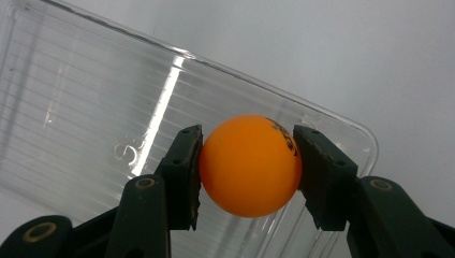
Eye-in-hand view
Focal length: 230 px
* **breadth of the orange ball at 250,160:** 3.3 centimetres
* **camera depth of the orange ball at 250,160:** 6.9 centimetres
